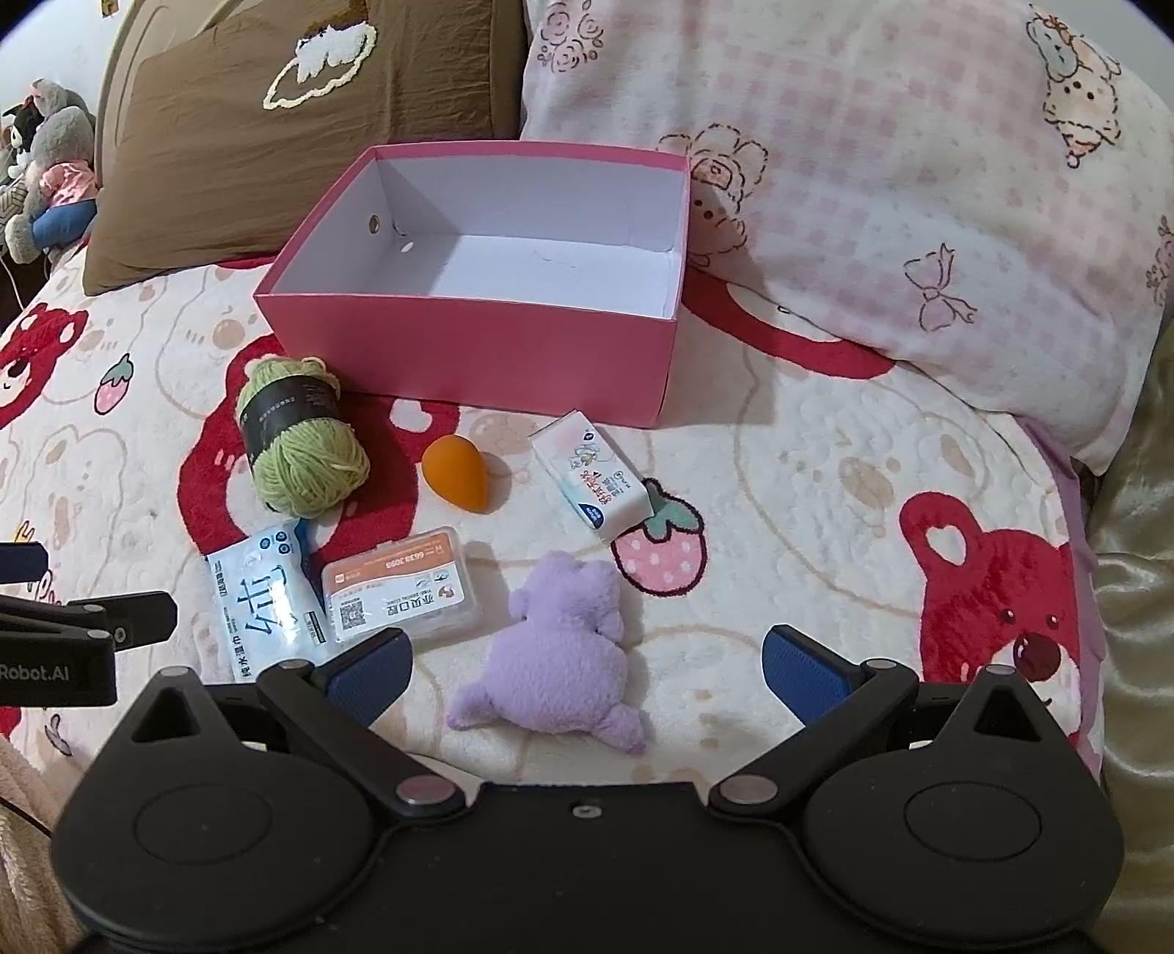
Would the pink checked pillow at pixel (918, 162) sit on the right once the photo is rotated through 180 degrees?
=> No.
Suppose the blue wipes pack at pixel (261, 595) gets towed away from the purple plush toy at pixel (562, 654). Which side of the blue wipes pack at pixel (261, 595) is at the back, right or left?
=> Right.
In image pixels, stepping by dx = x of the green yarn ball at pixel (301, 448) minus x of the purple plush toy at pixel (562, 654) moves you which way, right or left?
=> Left.
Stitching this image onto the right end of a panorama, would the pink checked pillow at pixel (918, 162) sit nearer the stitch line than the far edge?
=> No.
